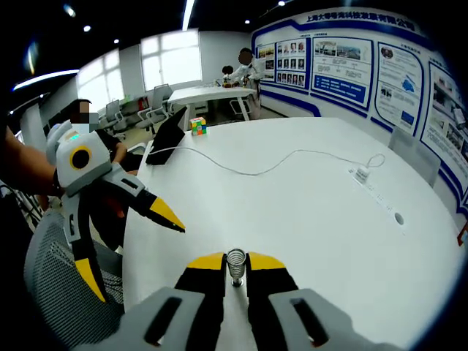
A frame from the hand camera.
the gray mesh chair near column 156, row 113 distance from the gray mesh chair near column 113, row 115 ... 1.61 metres
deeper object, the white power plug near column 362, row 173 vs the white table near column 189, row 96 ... The white table
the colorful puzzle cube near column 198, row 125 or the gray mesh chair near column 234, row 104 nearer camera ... The colorful puzzle cube
